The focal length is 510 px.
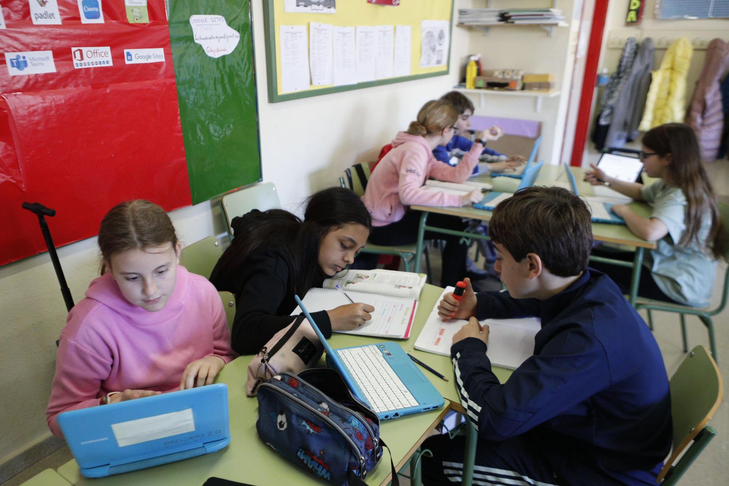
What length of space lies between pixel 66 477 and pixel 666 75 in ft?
18.1

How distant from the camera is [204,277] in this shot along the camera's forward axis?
157cm

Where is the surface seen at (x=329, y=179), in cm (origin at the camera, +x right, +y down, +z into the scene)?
(-22, -38, 308)

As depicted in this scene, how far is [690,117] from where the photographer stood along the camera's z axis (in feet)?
15.5

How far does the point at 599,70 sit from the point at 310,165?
12.5 feet

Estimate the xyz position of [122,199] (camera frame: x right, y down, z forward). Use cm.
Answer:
(-89, -16, 183)

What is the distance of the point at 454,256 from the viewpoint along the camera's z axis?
3069mm

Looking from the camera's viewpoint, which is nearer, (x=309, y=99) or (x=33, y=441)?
(x=33, y=441)

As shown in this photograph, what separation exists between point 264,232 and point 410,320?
546 millimetres

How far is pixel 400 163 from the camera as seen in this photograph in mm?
2766

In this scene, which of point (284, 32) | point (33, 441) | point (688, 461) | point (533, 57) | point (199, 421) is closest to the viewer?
point (199, 421)

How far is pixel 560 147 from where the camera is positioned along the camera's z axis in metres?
5.17

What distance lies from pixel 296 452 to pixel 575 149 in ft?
17.3

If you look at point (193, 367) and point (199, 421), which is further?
point (193, 367)

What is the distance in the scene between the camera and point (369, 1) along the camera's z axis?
2.96 metres

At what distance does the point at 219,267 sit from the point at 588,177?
88.6 inches

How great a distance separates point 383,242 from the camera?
282 cm

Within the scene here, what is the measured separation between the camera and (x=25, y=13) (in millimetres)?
1433

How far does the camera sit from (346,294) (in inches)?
64.4

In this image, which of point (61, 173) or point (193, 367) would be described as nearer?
point (193, 367)

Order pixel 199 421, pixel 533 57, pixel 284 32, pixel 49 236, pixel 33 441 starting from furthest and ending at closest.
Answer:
pixel 533 57, pixel 284 32, pixel 33 441, pixel 49 236, pixel 199 421

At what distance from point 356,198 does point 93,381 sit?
99cm

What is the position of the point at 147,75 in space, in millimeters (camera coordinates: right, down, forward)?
(-786, -606, 1818)
